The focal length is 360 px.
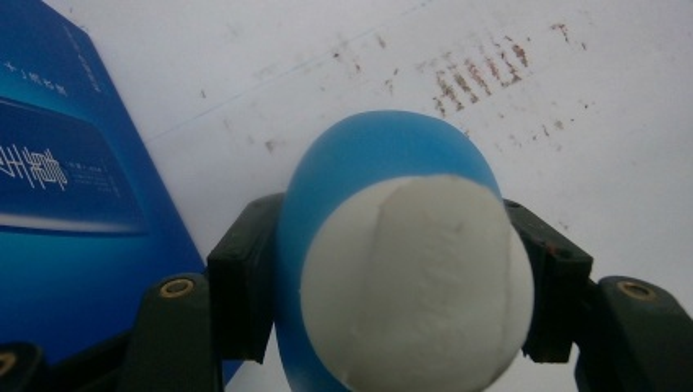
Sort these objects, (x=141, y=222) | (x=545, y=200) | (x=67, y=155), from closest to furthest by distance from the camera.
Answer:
(x=67, y=155)
(x=141, y=222)
(x=545, y=200)

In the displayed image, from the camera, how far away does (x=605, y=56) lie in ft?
0.787

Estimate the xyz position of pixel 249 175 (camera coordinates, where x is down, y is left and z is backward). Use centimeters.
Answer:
(-1.4, 6.6, -23.9)

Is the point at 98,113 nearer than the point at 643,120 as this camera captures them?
Yes

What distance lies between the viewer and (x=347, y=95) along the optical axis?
240 mm

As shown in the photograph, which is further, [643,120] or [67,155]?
[643,120]

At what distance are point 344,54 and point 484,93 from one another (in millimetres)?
99

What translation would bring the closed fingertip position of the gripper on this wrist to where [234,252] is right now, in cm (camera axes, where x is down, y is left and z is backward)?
(0.4, 3.2, 4.1)

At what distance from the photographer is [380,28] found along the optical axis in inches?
9.52

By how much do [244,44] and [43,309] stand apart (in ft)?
0.631

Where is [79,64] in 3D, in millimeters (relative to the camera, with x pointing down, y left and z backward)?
(-78, 158, -208)

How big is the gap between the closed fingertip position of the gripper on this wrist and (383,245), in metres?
0.054

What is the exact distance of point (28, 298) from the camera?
0.364ft

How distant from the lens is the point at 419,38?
0.241 metres

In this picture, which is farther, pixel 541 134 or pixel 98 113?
pixel 541 134

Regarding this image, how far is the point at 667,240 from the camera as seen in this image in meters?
0.236

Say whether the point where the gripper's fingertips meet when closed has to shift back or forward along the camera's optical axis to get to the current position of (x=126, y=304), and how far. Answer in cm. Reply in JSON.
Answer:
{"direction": "forward", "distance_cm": 3.7}

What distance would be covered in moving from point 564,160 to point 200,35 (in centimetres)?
26.3

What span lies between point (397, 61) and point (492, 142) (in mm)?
85

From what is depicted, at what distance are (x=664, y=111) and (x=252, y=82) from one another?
0.280 meters

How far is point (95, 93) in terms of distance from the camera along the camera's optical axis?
0.687ft

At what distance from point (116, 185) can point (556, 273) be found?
197 millimetres

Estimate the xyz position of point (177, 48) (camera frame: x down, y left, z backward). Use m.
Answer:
(-0.102, 0.117, -0.242)

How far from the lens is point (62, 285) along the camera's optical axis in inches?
4.90

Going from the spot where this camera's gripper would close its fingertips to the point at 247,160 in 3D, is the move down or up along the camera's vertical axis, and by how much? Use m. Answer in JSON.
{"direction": "up", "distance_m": 0.032}

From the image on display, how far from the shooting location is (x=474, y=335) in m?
0.059

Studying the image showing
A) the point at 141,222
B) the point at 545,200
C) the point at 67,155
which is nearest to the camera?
the point at 67,155
